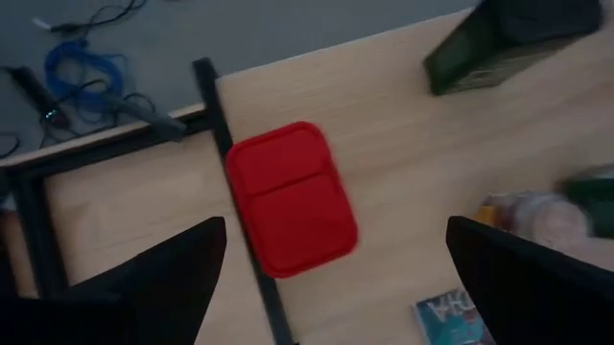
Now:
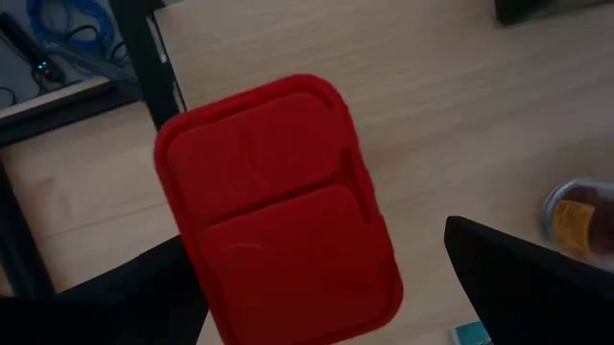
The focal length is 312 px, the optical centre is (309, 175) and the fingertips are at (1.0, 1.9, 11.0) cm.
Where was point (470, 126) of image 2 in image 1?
[417, 157]
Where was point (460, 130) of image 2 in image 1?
[411, 160]
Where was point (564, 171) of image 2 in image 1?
[483, 187]
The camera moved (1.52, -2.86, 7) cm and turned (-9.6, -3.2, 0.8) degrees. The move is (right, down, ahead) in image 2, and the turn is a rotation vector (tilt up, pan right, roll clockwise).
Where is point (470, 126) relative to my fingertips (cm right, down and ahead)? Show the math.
Same point in image 1: (417, 157)
Lens distortion: small
With the camera's turn undone = (417, 157) rotated by (9.6, 3.2, -0.8) degrees = (439, 101)
Disparity in x = 439 - 470 = -31 px
Pixels from centre = 439 - 309 = 130 px
Depth = (focal length * move right - pixels from centre * move ahead) / disparity = (312 * 1.52 - 130 * 7) / (-31) = (474.24 - 910) / (-31) = -435.76 / (-31) = 14.1 cm
Right of the camera = (x - centre x) * depth / focal length = (470 - 309) * 14.1 / 312 = 7.3 cm
Down from the camera = (y - centre y) * depth / focal length = (126 - 175) * 14.1 / 312 = -2.2 cm
From the fingertips = (right, down, depth) - fingertips = (7.3, -2.2, 14.1) - (1.0, 1.9, 11.0) = (6.3, -4.1, 3.1) cm
Between the fingers? no
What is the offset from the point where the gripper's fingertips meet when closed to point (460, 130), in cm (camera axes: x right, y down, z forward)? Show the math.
Same point in image 1: (411, 160)
Lens distortion: small
With the camera's turn undone = (411, 160) rotated by (9.6, 3.2, -0.8) degrees = (433, 104)
Disparity in x = 433 - 460 = -27 px
Pixels from centre = 433 - 309 = 124 px
Depth = (focal length * move right - pixels from centre * move ahead) / disparity = (312 * 1.52 - 124 * 7) / (-27) = (474.24 - 868) / (-27) = -393.76 / (-27) = 14.6 cm
Right of the camera = (x - centre x) * depth / focal length = (460 - 309) * 14.6 / 312 = 7.1 cm
Down from the camera = (y - centre y) * depth / focal length = (130 - 175) * 14.6 / 312 = -2.1 cm
From the fingertips = (right, down, depth) - fingertips = (7.1, -2.1, 14.6) - (1.0, 1.9, 11.0) = (6.1, -4.0, 3.6) cm
Between the fingers? no
